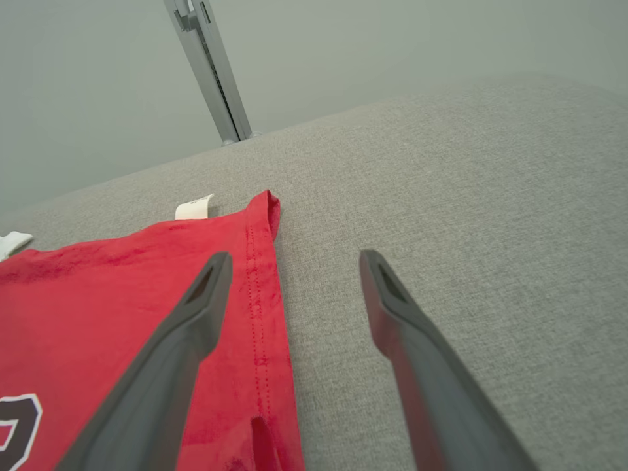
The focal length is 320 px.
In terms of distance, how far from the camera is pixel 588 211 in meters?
0.21

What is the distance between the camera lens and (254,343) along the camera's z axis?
16.0 cm

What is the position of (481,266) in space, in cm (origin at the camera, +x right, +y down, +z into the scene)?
(9.4, 1.7, 19.0)

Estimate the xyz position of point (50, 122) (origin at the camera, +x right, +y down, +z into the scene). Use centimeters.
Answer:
(-58.3, -25.2, 64.9)

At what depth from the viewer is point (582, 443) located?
0.13 meters

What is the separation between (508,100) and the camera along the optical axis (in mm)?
339

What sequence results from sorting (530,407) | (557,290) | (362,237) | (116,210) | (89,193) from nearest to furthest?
(530,407)
(557,290)
(362,237)
(116,210)
(89,193)

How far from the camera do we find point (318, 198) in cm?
25.9

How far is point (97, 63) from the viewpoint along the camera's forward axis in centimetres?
60.2

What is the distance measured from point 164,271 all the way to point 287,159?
0.16m

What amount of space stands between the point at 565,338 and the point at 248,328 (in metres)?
0.15

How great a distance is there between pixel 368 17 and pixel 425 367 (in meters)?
0.74

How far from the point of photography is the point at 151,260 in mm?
235

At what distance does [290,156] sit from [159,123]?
0.53 meters

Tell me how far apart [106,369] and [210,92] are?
0.65 meters

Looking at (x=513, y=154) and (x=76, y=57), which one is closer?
(x=513, y=154)

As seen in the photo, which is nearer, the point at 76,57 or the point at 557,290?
the point at 557,290

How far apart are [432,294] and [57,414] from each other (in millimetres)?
213

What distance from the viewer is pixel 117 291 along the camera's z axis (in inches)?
8.58

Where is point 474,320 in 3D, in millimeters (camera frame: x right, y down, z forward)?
(80, 42, 168)

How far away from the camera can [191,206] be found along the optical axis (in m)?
0.26

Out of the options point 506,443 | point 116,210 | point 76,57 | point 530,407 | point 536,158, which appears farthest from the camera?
point 76,57

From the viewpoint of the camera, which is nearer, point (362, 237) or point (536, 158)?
point (362, 237)
